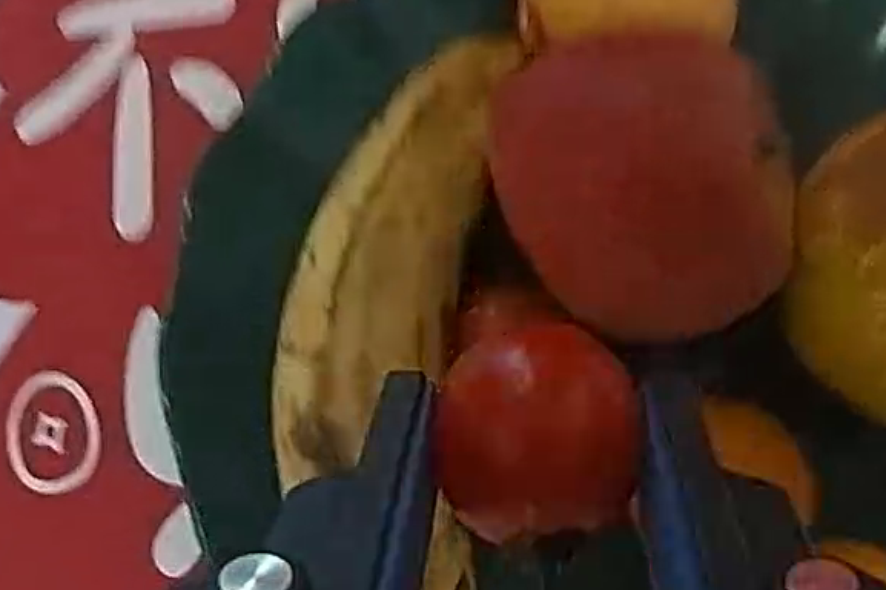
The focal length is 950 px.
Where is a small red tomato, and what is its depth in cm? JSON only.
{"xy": [539, 411], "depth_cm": 10.4}
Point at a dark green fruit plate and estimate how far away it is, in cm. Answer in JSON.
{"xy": [846, 43], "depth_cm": 24.5}
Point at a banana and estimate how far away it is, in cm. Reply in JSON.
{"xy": [376, 272], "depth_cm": 18.4}
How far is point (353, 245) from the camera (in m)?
0.186
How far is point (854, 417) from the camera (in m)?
0.206
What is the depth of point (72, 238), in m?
0.221
